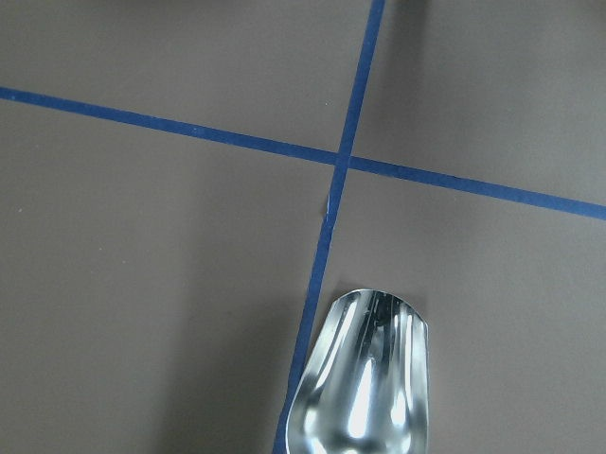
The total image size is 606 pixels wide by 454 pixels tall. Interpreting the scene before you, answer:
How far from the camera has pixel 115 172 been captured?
0.364 m

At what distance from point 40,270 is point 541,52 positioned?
439mm

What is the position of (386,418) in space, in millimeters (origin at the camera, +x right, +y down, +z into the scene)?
(59, 138, 312)

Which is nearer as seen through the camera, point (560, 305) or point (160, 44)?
point (560, 305)

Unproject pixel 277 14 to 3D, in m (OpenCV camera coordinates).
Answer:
(-0.021, -0.170, 0.352)

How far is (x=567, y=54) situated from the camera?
0.329 m

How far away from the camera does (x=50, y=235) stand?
14.51 inches

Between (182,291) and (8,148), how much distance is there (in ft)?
0.644

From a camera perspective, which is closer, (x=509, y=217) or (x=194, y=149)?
(x=509, y=217)

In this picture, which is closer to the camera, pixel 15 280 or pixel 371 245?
pixel 371 245

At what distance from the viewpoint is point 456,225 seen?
33.6 cm

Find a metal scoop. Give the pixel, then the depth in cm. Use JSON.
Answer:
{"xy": [365, 379], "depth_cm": 31.9}

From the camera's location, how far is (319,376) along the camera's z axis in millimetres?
322

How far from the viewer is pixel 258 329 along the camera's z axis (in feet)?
1.146

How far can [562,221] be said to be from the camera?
12.91 inches

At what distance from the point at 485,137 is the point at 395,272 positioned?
0.124 meters

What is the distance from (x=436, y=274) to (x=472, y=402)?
0.101 m

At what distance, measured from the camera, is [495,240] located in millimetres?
333
